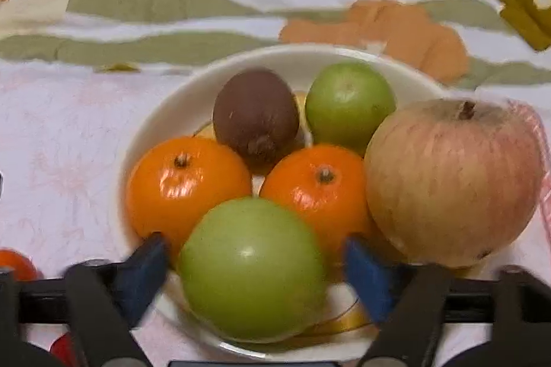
<question>What's the minimum gripper opening that fits around the green apple at 251,268 in millimetres? Roughly is fine. Reply in plain English.</question>
<answer>It measures about 46 mm.</answer>
<question>How far off is the small orange fruit at 185,176 from the bowl at 181,110 in millimetres? Roughly is fine. Reply in plain English.</question>
<answer>About 84 mm, straight-line.</answer>
<question>Between the green apple at 251,268 and the bowl, which is further from where the shot was taken? Reply in plain English.</question>
<answer>The bowl, it's more distant.</answer>
<question>Compute the depth of the small orange fruit at 185,176 in camera coordinates. In millimetres, please. Roughly is fine. Reply in plain English.</question>
<answer>Depth: 189 mm.</answer>
